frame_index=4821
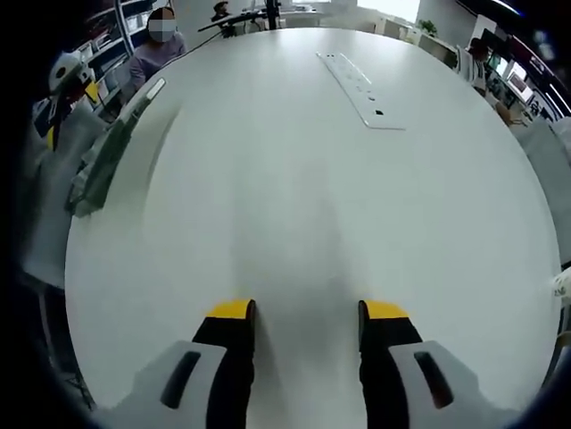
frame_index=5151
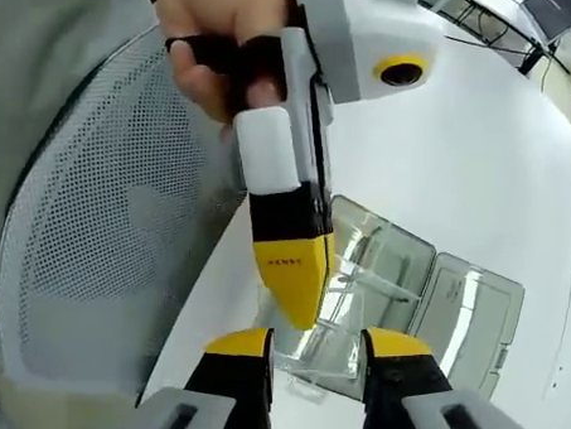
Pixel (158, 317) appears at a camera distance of 247 mm.
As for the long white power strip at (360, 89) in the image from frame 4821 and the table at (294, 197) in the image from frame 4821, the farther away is the long white power strip.
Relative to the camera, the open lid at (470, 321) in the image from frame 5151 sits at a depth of 201 mm.
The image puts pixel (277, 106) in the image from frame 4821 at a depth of 209 mm.
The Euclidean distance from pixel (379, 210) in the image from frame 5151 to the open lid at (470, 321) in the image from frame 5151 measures 160 mm.
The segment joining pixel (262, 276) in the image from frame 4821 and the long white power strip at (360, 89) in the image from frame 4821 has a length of 285 mm.
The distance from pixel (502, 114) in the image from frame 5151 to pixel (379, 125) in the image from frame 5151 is 302 mm.
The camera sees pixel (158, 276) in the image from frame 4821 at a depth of 129 mm.
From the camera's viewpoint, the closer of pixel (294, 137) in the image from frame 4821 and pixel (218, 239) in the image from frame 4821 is pixel (218, 239) in the image from frame 4821.
